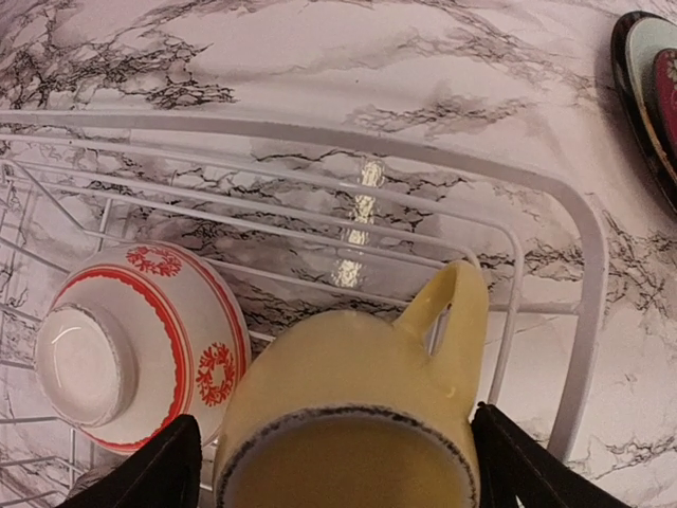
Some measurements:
distance camera the yellow cup at (349,402)
Give it in cm. Answer in JSON. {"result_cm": 6.2}
distance camera the white-and-red bowl at (138,360)
Give it in cm. Answer in JSON. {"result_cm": 11.9}
distance camera the point at (547,210)
Give it in cm. Answer in JSON. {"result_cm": 19.7}
distance camera the point at (383,180)
Give it in cm. Answer in JSON. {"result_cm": 20.3}
distance camera the point at (181,311)
Give it in cm. Answer in JSON. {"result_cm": 13.5}
